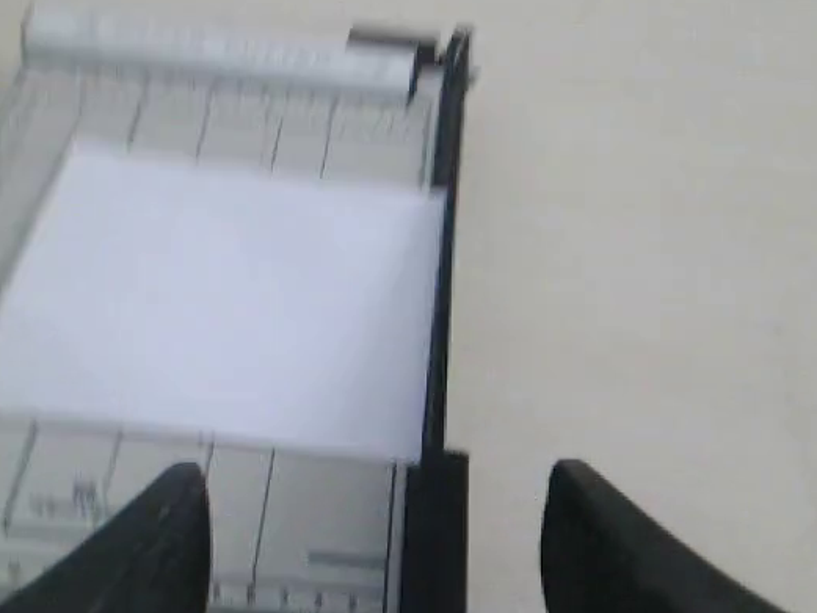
Looking through the camera, the paper at (x=243, y=306) is about 28.7 cm away.
Centering the tool tip on the paper at (x=243, y=306) calls for a sideways translation of 4.9 cm left.
